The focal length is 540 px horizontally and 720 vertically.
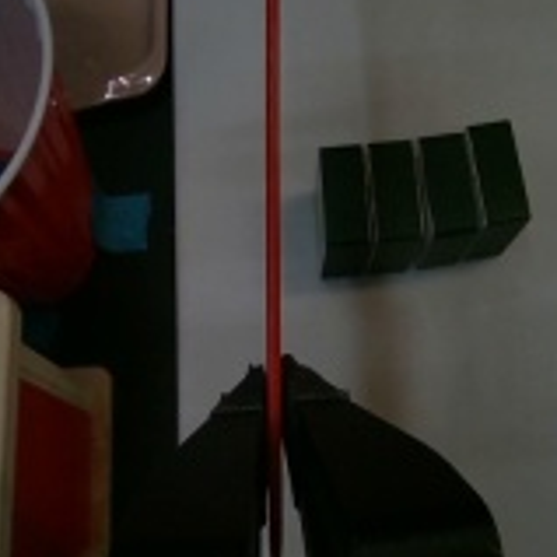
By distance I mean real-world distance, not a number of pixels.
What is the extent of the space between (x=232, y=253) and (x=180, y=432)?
7.2 centimetres

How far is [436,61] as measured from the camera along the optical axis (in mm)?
301

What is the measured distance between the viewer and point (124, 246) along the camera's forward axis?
28.1cm

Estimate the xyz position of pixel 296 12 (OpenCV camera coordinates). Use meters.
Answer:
(0.010, -0.116, 0.318)

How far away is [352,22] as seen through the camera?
1.026ft

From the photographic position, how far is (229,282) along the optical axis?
0.27 metres

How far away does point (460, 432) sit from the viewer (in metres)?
0.24

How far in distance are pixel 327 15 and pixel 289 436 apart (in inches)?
9.62

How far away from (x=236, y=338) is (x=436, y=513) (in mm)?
194

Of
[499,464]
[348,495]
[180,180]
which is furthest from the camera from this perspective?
[180,180]

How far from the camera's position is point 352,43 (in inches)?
12.14

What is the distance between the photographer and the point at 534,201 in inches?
10.78

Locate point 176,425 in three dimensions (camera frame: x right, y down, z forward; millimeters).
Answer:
(-48, 52, 254)

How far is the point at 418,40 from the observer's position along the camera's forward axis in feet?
1.00

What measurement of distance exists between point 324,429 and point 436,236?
0.506ft

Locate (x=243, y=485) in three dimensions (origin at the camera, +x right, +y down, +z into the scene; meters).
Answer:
(-0.005, 0.024, 0.082)

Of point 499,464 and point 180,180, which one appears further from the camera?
point 180,180

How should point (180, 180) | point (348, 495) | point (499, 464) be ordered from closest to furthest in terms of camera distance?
point (348, 495)
point (499, 464)
point (180, 180)

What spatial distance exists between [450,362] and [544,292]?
53 mm

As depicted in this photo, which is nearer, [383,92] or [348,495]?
[348,495]

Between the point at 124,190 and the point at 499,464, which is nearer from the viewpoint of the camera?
the point at 499,464

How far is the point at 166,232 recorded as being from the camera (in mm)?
283
